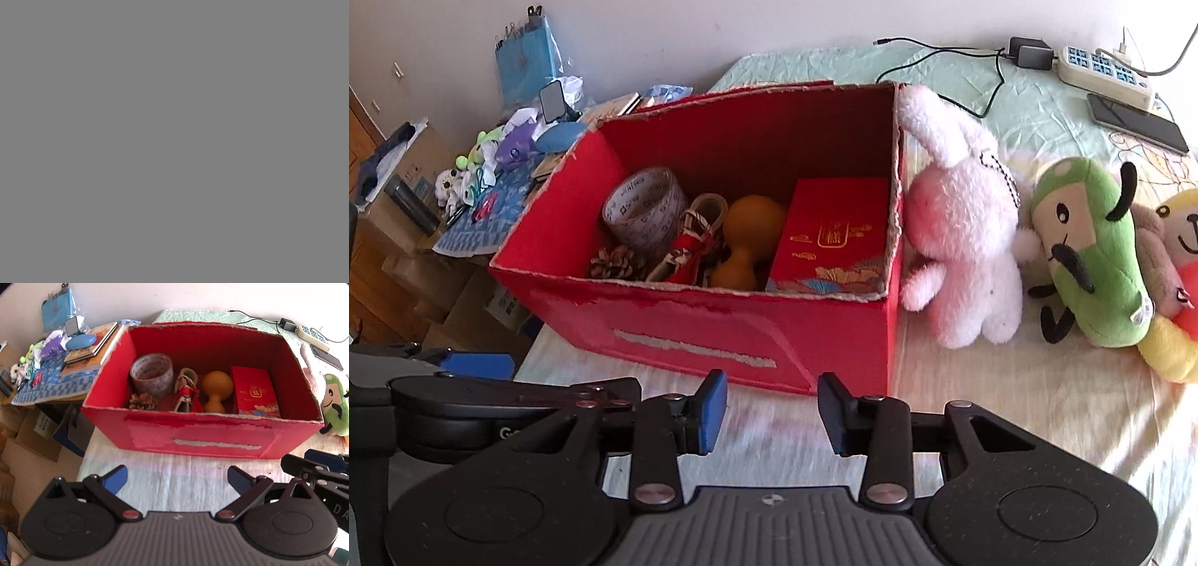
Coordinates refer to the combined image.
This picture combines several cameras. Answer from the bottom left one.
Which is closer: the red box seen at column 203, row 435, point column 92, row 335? The red box seen at column 203, row 435.
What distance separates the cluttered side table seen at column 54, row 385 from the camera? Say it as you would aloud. Sixteen inches.
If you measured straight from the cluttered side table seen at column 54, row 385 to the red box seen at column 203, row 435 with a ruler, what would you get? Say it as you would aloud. Twenty inches.
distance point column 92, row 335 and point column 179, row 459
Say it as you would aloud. Nineteen inches.
